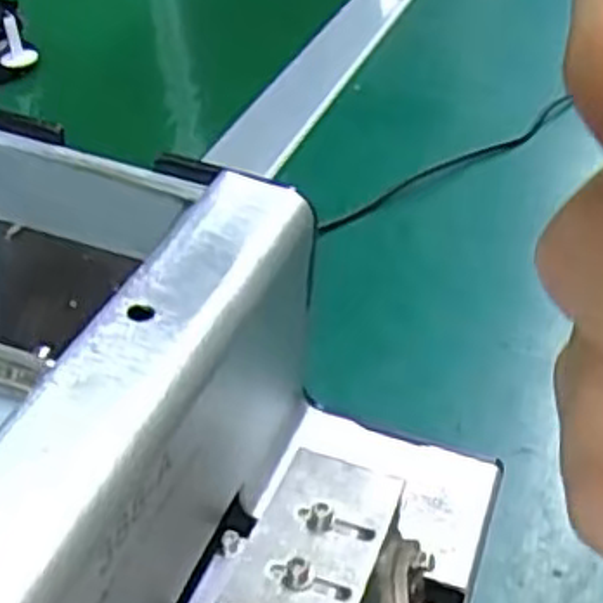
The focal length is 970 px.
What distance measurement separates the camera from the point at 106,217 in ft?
0.77

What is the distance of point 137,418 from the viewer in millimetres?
165

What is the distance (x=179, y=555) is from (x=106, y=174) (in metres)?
0.09

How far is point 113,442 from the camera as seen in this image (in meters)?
0.16

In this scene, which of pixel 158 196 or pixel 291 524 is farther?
pixel 158 196

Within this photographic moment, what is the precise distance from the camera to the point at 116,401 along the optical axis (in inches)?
6.54

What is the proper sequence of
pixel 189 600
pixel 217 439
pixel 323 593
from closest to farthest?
pixel 323 593
pixel 189 600
pixel 217 439

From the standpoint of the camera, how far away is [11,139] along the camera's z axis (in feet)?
0.77

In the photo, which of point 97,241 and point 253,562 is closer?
point 253,562

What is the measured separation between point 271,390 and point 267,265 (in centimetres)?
5.9

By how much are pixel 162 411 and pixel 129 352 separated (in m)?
0.01

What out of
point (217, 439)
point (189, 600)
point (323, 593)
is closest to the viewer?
point (323, 593)

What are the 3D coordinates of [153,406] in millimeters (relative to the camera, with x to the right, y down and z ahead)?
(-24, 17, 167)

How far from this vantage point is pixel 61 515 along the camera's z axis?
0.15 metres

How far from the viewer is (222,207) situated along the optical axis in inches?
8.22

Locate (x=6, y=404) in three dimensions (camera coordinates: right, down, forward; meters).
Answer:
(-0.056, 0.019, 0.194)

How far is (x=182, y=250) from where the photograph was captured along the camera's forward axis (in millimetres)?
197

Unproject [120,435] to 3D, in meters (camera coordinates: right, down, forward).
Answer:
(-0.029, 0.021, 0.162)

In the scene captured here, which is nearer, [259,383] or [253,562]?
[253,562]

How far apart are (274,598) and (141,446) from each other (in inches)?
1.83
